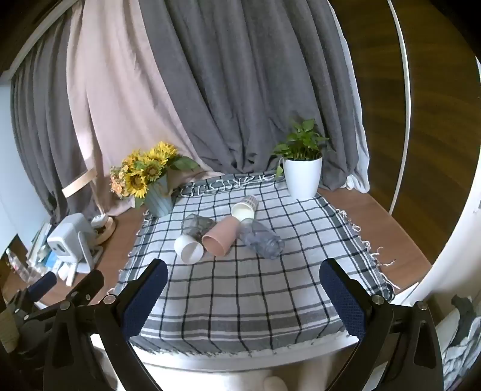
Which image direction, right or left, takes a centred tool toward the sunflower vase?

left

Reading the scene right to left like a line of text, which comes first, the white cup near 188,248 or the white potted plant?

the white potted plant

To look directly at the sunflower vase, should a person facing the camera head-on turn left or right?

right

